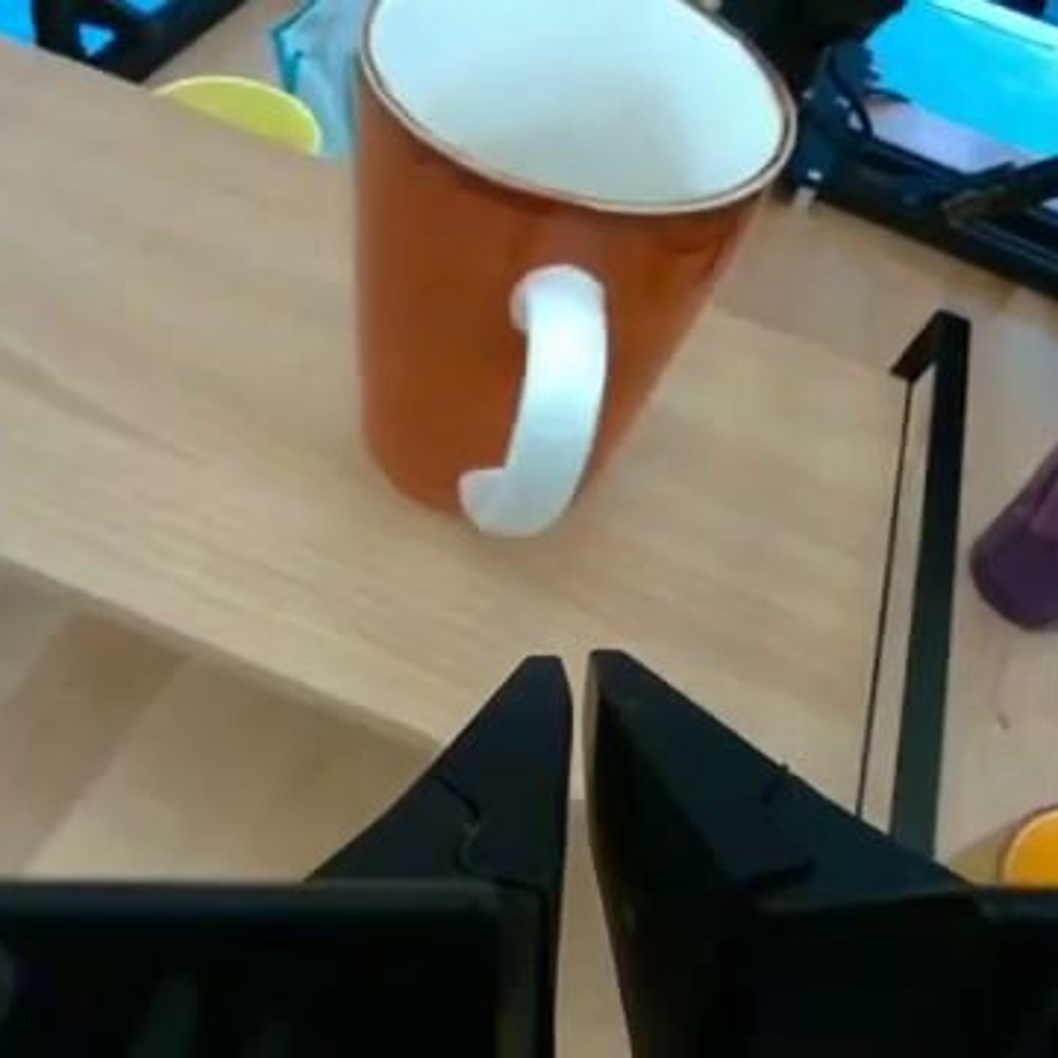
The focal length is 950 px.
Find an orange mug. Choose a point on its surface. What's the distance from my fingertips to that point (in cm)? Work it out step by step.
Where the fingertips would meet: at (576, 705), depth: about 11.0 cm
Orange mug: at (574, 127), depth: about 22.5 cm
Forward = object depth - fingertip depth = 22.5 - 11.0 = 11.5 cm
Right of the fingertips: about 1.0 cm
Down from the fingertips: about -11.7 cm
Straight-line distance = sqrt(forward^2 + right^2 + down^2) = sqrt(11.5^2 + 1.0^2 + (-11.7)^2) = 16.4 cm
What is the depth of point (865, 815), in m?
0.241
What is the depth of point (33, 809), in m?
0.349
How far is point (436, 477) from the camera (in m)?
0.261
